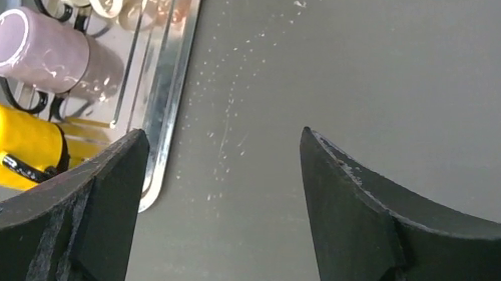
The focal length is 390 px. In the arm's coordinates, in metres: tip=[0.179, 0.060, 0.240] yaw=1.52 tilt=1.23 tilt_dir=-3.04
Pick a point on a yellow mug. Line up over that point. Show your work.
Yellow mug: at (3, 146)
Going straight down, the gripper lands at: (329, 184)
Error right in the picture ≈ -0.317 m
Error up in the picture ≈ 0.040 m
Picture right, in the arm's axes = (cos(yaw), sin(yaw)) = (cos(1.52), sin(1.52)) = (0.051, 0.999)
Picture up, in the arm's axes = (-sin(yaw), cos(yaw)) = (-0.999, 0.051)
Move = error right × picture right + error up × picture up = -0.317 × (0.051, 0.999) + 0.040 × (-0.999, 0.051) = (-0.056, -0.315) m
Goal = tip + move = (0.179, 0.060) + (-0.056, -0.315) = (0.123, -0.255) m
Length of the move = √((-0.056)² + (-0.315)²) = 0.320 m
Lined up before moving (within 0.02 m)? 0.320 ≥ 0.02, so no
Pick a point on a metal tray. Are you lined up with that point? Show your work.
Metal tray: at (151, 38)
Going straight down, the gripper lands at: (329, 184)
Error right in the picture ≈ -0.196 m
Error up in the picture ≈ 0.176 m
Picture right, in the arm's axes = (cos(yaw), sin(yaw)) = (cos(1.52), sin(1.52)) = (0.051, 0.999)
Picture up, in the arm's axes = (-sin(yaw), cos(yaw)) = (-0.999, 0.051)
Move = error right × picture right + error up × picture up = -0.196 × (0.051, 0.999) + 0.176 × (-0.999, 0.051) = (-0.186, -0.187) m
Goal = tip + move = (0.179, 0.060) + (-0.186, -0.187) = (-0.007, -0.127) m
Length of the move = √((-0.186)² + (-0.187)²) = 0.264 m
Lined up (within 0.02 m)? 0.264 ≥ 0.02, so no
